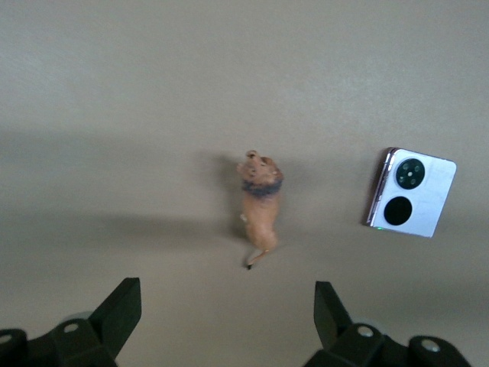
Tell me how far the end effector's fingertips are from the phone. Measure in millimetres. 238 millimetres away.
